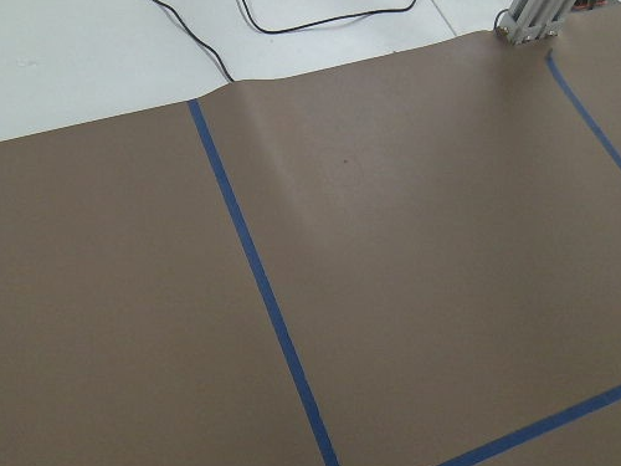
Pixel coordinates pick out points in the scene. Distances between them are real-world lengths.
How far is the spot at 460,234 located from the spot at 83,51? Approximately 51.4cm.
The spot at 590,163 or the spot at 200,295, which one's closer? Going with the spot at 200,295.
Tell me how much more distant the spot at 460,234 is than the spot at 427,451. Approximately 9.6cm.
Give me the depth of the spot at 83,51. Approximately 72.0cm.
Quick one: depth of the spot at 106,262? About 48.3cm from the camera.
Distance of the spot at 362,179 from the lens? 55.6cm, roughly.
